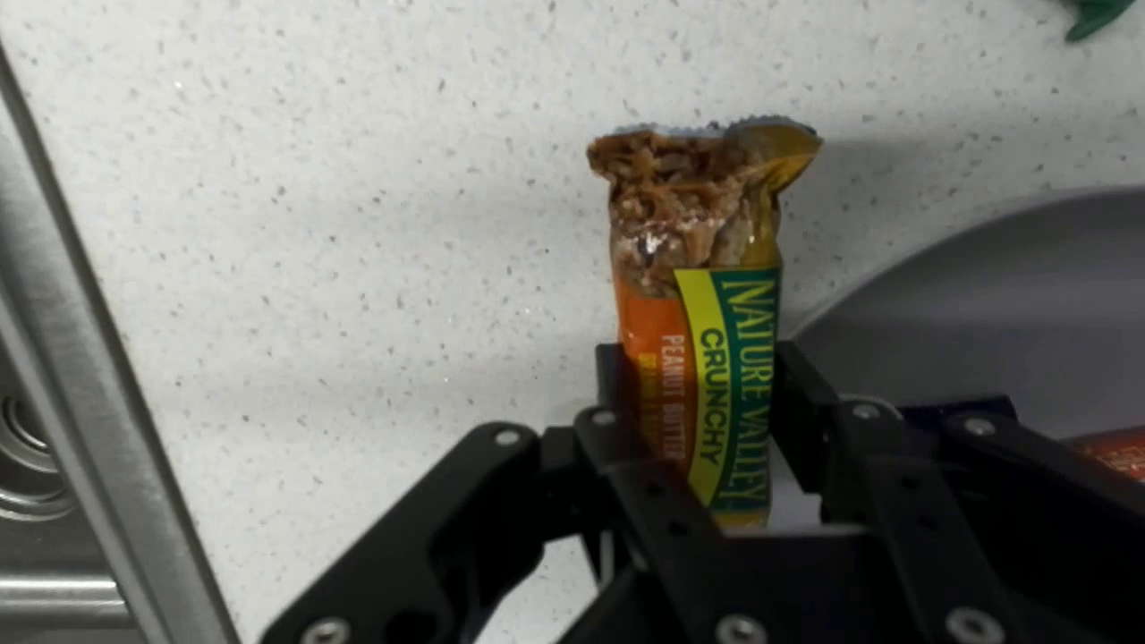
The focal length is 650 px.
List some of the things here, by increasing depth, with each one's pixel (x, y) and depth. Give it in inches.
- gray bowl: [1040, 304], 8.6 in
- metal sink: [99, 544], 11.3 in

